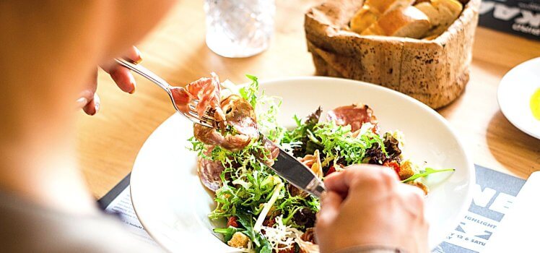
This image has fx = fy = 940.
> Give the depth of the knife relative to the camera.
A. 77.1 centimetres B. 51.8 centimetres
A.
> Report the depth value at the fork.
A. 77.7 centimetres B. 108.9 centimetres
A.
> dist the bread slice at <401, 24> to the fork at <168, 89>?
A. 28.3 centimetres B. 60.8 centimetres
A.
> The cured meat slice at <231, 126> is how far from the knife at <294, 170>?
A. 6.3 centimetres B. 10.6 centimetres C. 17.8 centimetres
A.
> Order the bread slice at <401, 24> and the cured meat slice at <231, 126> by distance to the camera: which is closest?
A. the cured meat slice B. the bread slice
A.
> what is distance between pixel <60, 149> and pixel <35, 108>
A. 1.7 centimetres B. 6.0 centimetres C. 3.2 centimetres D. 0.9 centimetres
C.
